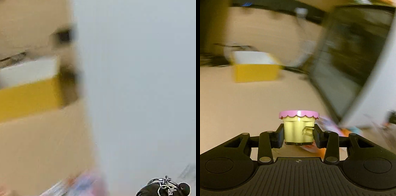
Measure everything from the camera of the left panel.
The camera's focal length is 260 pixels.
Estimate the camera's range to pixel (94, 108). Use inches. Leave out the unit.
10.1
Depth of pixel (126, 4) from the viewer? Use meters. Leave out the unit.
0.204
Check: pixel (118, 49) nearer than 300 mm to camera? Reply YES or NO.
YES
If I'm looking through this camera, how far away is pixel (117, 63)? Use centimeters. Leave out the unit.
22.9
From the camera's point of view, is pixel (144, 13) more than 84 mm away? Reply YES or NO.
YES
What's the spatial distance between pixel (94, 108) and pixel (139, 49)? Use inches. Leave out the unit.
2.9
